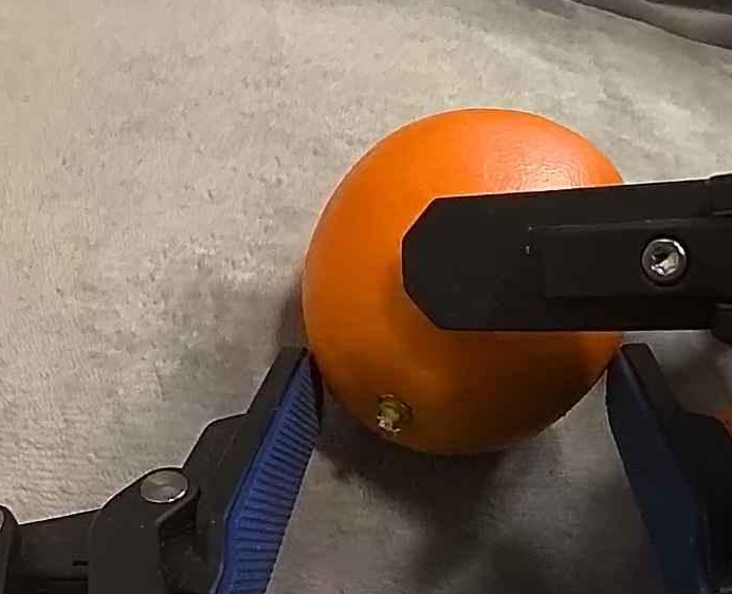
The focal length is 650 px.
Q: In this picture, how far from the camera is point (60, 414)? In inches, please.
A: about 4.7 inches
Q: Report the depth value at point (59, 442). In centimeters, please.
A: about 11.7 centimeters
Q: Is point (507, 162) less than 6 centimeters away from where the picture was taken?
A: no
